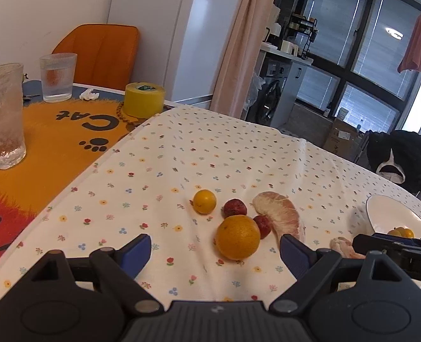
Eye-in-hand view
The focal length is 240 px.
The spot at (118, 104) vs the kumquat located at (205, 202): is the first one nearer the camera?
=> no
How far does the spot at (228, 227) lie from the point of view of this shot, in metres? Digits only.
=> 0.199
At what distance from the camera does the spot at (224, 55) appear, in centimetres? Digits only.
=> 107.3
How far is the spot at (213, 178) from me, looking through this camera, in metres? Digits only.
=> 0.309
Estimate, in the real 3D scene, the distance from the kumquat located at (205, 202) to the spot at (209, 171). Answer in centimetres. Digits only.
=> 8.1
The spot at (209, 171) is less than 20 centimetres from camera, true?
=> no
